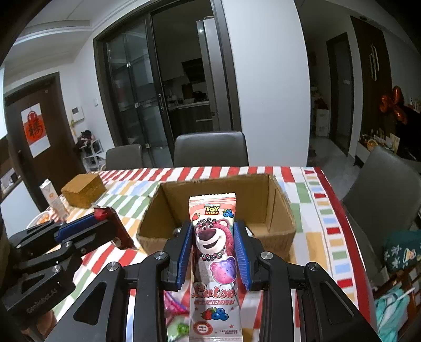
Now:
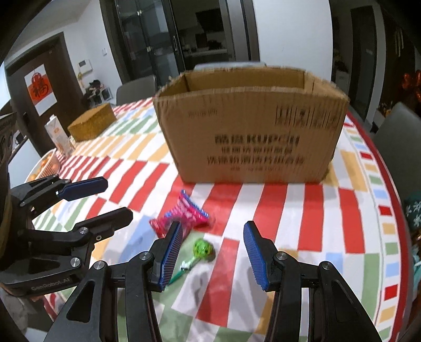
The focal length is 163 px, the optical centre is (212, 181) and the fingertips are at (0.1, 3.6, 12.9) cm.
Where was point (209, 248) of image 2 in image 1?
[187, 329]
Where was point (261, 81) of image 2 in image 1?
[228, 188]
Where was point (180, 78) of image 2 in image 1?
[156, 190]
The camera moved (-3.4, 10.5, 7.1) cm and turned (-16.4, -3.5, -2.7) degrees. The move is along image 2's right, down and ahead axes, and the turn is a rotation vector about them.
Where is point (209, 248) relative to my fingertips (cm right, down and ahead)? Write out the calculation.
In image 1: (187, 329)
Lens distortion: too large to triangulate
Estimated depth ~ 17.4 cm
Right of the camera ~ -0.4 cm
Down from the camera ~ 7.6 cm
From the fingertips = (right, down, depth) - fingertips = (-0.4, 7.6, 17.4) - (0.1, 3.6, 12.9) = (-0.5, 4.0, 4.5) cm
Would closing now pinch that exact spot? no
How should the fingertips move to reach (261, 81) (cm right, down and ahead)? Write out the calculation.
In image 1: (228, 188)
Lens distortion: too large to triangulate
Estimated depth ~ 24.2 cm
Right of the camera ~ 8.6 cm
Down from the camera ~ -17.9 cm
From the fingertips = (right, down, depth) - fingertips = (8.6, -17.9, 24.2) - (0.1, 3.6, 12.9) = (8.5, -21.5, 11.3) cm
Would closing now pinch that exact spot? no
